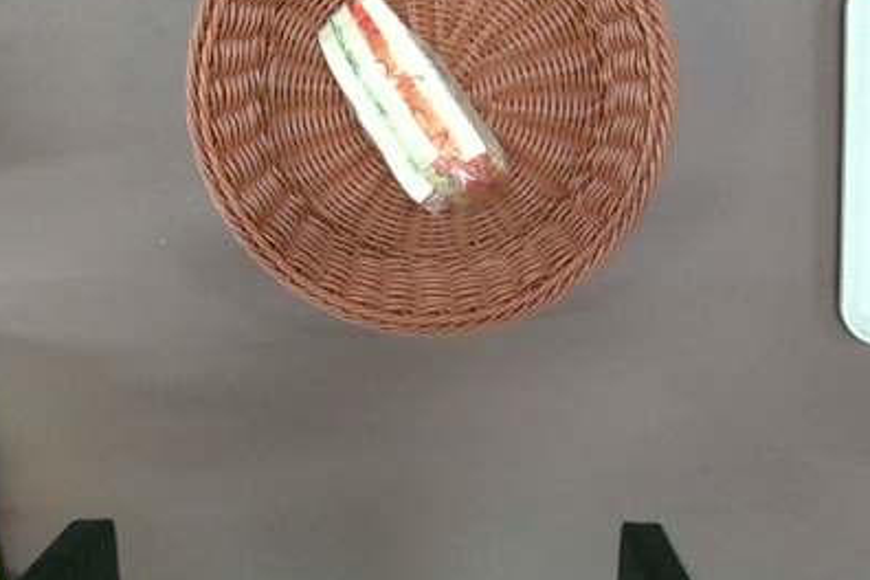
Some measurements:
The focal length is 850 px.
Question: The sandwich stays put; if you carried the basket located at [258, 143] there, would you move it right or left across the image?
Answer: right

Question: Assess: does a 20 cm forward motion of the gripper leave the fingertips short of the sandwich? (Y/N)
Answer: Y

